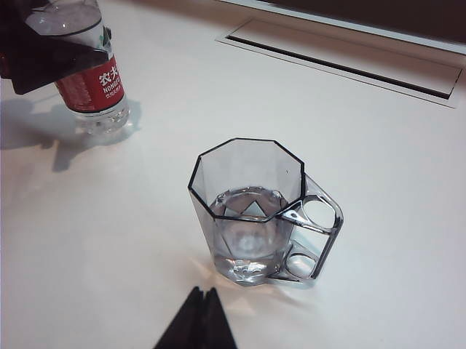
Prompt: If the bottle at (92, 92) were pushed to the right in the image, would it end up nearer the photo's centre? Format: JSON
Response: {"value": "yes"}

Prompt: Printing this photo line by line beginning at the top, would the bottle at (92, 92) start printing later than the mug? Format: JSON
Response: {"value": "no"}

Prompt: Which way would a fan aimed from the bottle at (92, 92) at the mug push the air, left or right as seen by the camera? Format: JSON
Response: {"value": "right"}

